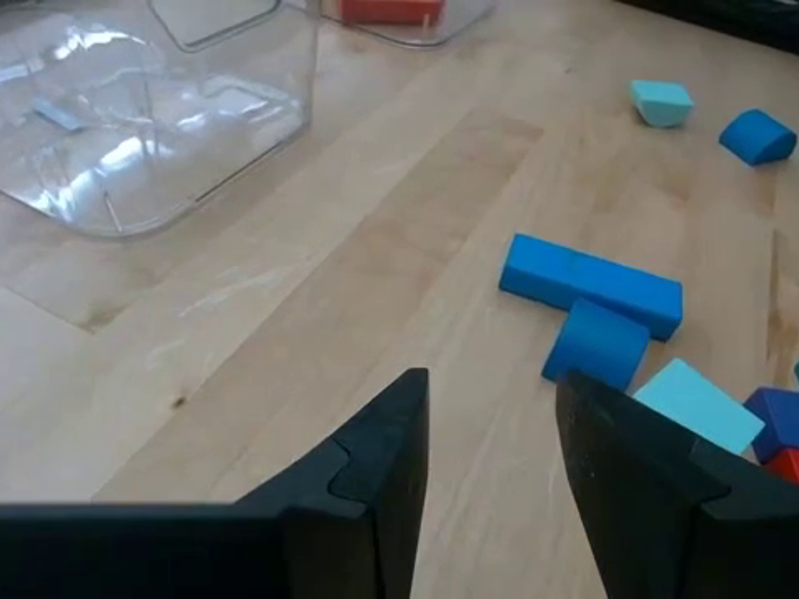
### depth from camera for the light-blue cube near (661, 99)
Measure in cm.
34.6 cm.

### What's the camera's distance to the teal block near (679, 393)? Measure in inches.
7.3 in.

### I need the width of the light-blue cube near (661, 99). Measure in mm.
38 mm.

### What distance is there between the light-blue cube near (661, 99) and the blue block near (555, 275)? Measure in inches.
7.7 in.

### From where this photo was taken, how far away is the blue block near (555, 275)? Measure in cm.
22.4 cm.

